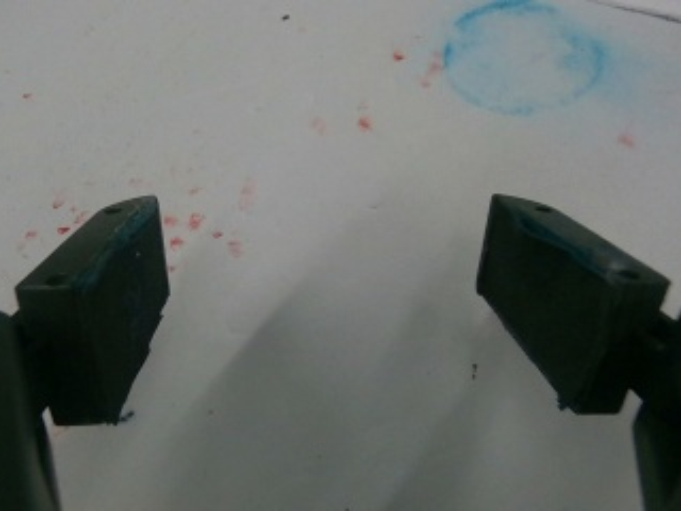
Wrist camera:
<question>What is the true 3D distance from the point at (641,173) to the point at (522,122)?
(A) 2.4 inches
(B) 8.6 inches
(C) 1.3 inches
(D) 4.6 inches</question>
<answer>C</answer>
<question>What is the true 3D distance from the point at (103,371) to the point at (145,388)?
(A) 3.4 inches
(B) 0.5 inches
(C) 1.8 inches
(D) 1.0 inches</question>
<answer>C</answer>
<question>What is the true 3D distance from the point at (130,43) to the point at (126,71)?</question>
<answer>0.6 inches</answer>
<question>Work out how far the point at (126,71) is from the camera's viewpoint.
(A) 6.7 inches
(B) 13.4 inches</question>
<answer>A</answer>
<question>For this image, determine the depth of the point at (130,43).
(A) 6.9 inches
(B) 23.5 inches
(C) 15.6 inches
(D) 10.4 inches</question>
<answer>A</answer>
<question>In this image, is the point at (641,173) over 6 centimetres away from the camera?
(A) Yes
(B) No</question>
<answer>A</answer>
